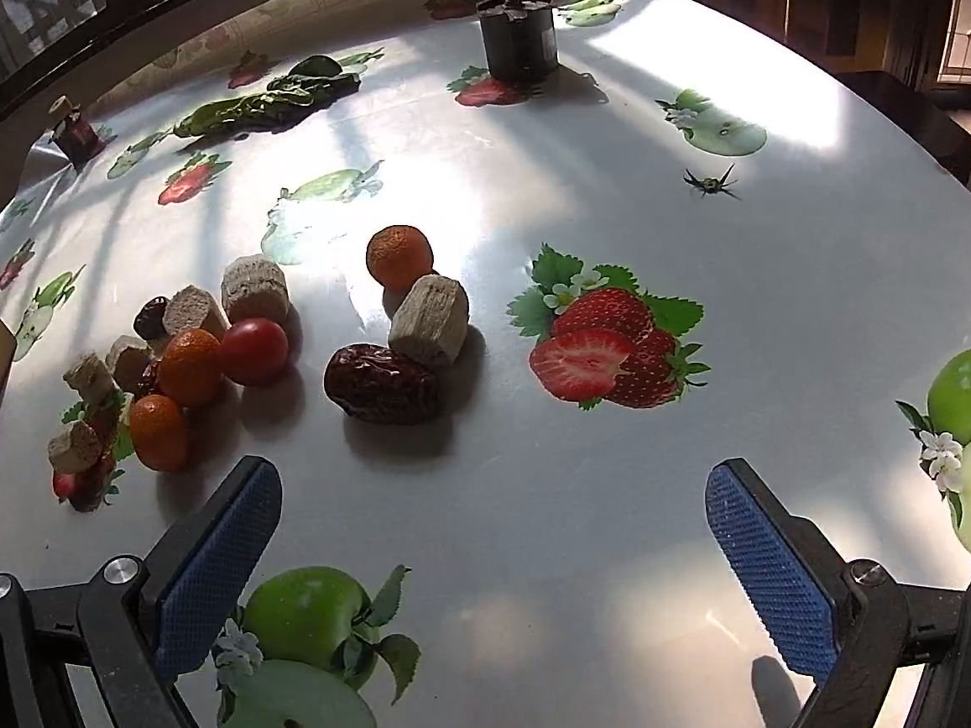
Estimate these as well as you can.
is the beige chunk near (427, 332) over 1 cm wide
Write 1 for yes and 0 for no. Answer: 1
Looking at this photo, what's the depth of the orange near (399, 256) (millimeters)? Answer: 222 mm
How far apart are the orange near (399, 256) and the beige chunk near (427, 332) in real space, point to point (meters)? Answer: 0.048 m
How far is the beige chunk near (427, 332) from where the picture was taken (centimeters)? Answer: 18.9 cm
